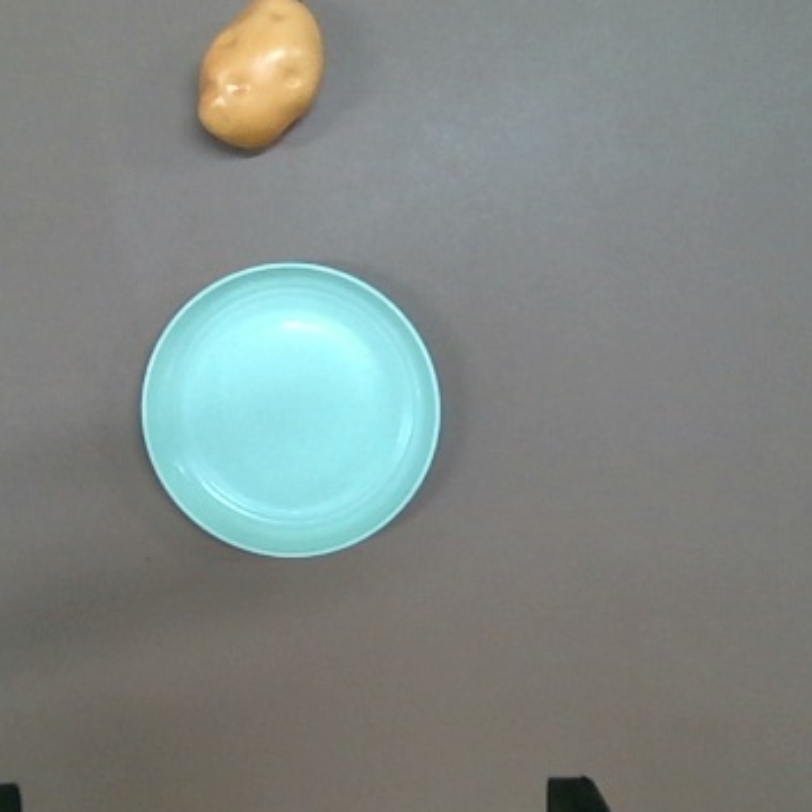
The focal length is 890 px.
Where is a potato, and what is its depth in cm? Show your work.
Position in the image: (264, 63)
Opposite edges: (207, 129), (315, 20)
Apparent size = √((315 - 207)² + (129 - 20)²) = 153 px
Actual size ≈ 9.0 cm
Depth = focal length · actual size / apparent size = 890 · 9.0 / 153 = 52.4 cm
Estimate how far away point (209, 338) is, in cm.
58.6
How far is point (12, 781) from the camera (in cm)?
66.2
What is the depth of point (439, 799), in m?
0.673
